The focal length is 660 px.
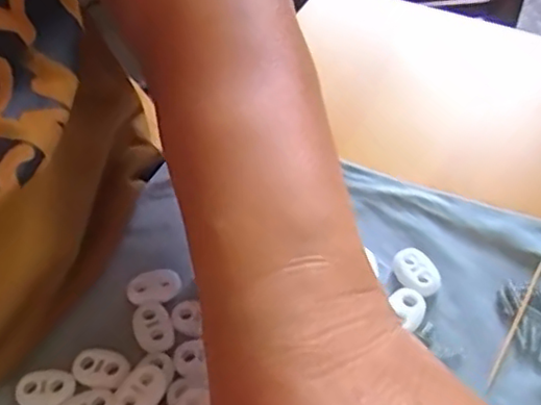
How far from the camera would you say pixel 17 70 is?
0.22 meters

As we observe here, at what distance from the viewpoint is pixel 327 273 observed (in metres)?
0.18

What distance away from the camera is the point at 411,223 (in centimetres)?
29.1

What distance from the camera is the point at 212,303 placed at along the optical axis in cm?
19.0

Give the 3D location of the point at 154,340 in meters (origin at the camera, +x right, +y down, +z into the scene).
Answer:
(-0.045, 0.054, 0.257)

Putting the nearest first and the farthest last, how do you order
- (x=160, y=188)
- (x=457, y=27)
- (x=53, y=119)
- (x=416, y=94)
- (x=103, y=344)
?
(x=53, y=119) → (x=103, y=344) → (x=160, y=188) → (x=457, y=27) → (x=416, y=94)

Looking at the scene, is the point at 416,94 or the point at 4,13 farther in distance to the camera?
the point at 416,94

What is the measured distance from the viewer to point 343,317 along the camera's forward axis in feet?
0.59

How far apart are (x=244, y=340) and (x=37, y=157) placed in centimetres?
9.8

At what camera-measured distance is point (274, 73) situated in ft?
0.74

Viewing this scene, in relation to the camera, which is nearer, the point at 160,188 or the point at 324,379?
the point at 324,379

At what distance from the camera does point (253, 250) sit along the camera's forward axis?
0.18m

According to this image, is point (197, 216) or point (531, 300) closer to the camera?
point (197, 216)

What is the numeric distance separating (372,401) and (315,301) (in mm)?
30

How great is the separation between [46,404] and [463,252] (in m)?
0.18

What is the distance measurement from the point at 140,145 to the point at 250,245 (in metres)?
0.15

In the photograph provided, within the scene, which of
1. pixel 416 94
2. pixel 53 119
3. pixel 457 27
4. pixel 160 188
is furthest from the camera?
pixel 416 94

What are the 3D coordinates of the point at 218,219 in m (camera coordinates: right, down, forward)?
(-0.015, 0.005, 0.195)

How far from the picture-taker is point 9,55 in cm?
21.8

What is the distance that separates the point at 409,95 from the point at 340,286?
303mm

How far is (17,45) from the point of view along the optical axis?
0.22 meters

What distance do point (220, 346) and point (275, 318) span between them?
0.062 feet

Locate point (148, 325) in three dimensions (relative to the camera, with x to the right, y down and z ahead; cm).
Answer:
(-4.8, 4.9, 26.1)
